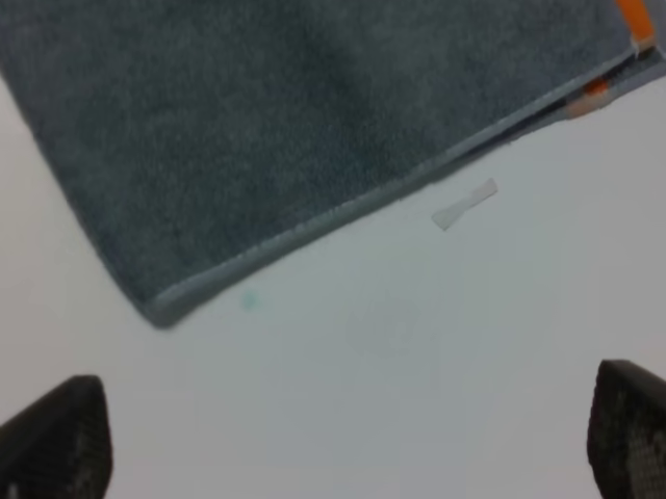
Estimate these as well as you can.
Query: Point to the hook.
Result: This image doesn't seem to have a hook in it.
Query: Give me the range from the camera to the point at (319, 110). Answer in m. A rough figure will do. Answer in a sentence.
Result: From the lens, the point at (319, 110) is about 0.32 m away.
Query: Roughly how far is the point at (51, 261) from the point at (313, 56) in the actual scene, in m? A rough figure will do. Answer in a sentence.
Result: Going straight from the point at (51, 261) to the point at (313, 56) covers 0.16 m.
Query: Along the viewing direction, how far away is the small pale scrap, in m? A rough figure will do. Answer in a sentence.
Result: The depth of the small pale scrap is 0.33 m.
